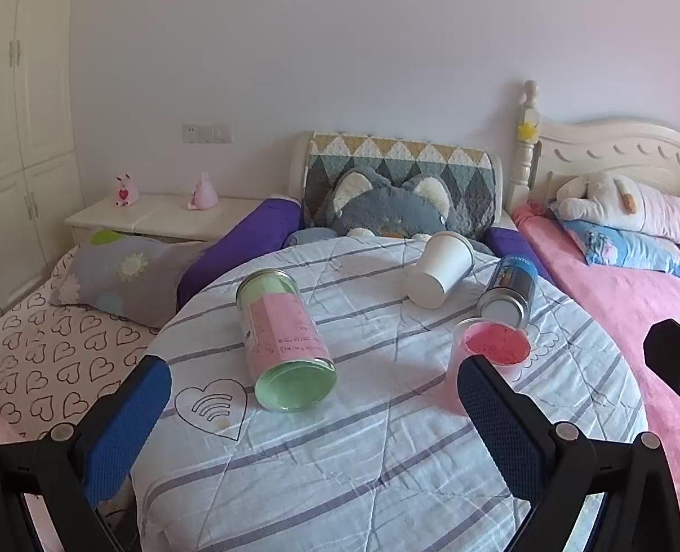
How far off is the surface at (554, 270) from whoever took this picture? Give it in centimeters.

Maybe 87.2cm.

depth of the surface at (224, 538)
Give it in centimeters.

Depth: 17.0cm.

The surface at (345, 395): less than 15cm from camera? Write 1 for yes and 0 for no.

0

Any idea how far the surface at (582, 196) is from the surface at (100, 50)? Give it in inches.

My estimate is 92.2in.

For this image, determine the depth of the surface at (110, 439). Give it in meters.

Its depth is about 0.064m.

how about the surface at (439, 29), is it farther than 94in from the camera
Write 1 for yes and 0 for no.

0

